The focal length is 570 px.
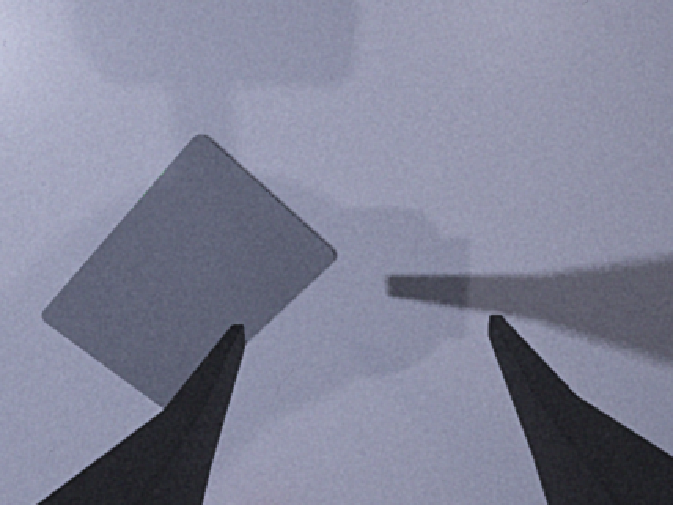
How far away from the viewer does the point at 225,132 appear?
16.2 cm

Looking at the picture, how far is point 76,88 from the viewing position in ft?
0.527

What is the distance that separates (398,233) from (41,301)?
0.386ft

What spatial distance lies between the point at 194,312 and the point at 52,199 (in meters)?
0.054

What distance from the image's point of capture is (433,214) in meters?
0.167

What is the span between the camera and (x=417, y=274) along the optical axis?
0.175 meters

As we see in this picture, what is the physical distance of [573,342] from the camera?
18.0 centimetres

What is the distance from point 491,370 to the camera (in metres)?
0.187

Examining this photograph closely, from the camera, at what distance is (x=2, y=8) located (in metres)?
0.154

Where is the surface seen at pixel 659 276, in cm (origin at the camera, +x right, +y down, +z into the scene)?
(9.7, 0.7, 16.8)

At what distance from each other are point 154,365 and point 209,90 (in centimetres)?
9.5

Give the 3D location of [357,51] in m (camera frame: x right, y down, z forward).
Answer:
(0.006, -0.053, 0.150)

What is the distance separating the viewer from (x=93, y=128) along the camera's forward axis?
16.5 centimetres

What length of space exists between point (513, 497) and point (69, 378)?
16.3 centimetres
